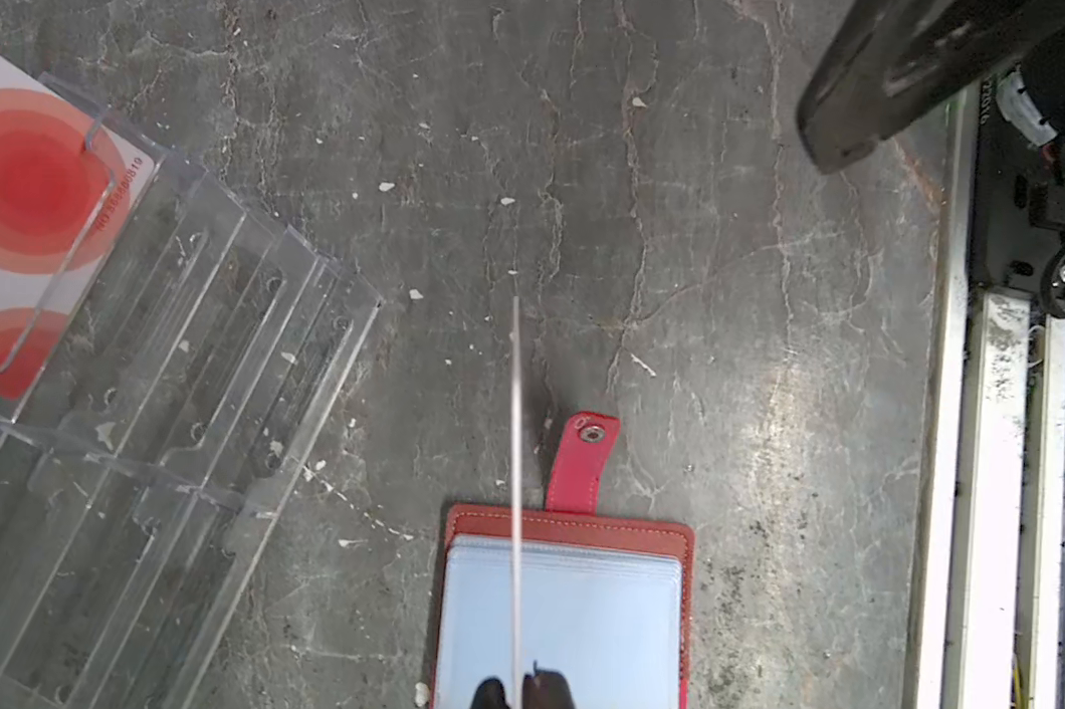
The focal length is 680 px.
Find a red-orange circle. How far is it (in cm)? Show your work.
Pixel: (12, 180)
Endpoints: (2, 268), (41, 92)
Size in pixels = √((41 - 2)² + (268 - 92)²) = 180 px
Actual size ≈ 5.4 cm
Distance from the camera = focal length · actual size / size in pixels = 680 · 5.4 / 180 = 20.4 cm
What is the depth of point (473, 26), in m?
0.330
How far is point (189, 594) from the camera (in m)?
0.277
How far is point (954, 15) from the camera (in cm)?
11.6
